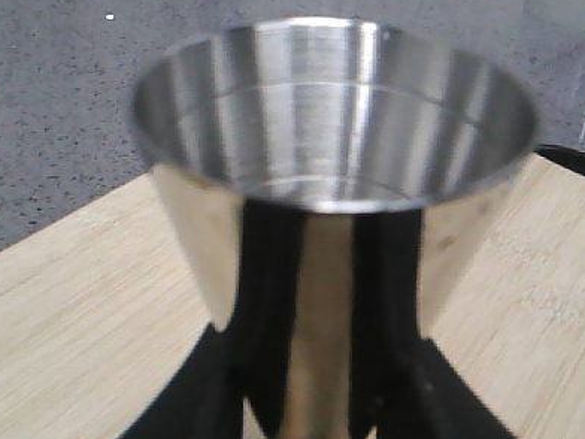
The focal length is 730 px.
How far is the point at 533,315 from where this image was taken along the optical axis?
0.743 ft

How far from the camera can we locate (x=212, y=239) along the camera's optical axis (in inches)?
2.99

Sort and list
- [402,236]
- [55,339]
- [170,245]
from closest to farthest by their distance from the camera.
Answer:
1. [402,236]
2. [55,339]
3. [170,245]

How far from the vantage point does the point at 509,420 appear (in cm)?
19.5

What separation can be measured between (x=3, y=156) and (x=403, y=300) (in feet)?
0.89

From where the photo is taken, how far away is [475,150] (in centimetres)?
9.4

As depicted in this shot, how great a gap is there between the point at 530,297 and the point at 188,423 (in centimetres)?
17.2

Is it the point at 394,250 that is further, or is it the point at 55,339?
the point at 55,339

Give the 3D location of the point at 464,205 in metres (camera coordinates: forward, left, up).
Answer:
(0.072, -0.017, 0.001)

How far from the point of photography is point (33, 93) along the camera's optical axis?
361 millimetres

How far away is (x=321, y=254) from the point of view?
2.80 inches

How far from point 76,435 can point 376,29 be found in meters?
0.13

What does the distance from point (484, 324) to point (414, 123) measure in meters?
0.13

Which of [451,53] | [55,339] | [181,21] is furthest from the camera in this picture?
[181,21]

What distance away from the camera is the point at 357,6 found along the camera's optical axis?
1.600ft

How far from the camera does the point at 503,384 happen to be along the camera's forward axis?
0.671ft

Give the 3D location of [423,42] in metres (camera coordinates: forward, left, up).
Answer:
(0.101, -0.018, 0.025)

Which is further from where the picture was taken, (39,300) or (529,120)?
(39,300)

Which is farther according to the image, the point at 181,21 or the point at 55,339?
the point at 181,21

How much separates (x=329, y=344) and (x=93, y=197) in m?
0.23

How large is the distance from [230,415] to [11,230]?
204mm

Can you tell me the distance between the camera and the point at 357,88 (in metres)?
0.10

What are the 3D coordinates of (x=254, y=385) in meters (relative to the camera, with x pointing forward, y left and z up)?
(0.096, 0.005, -0.021)
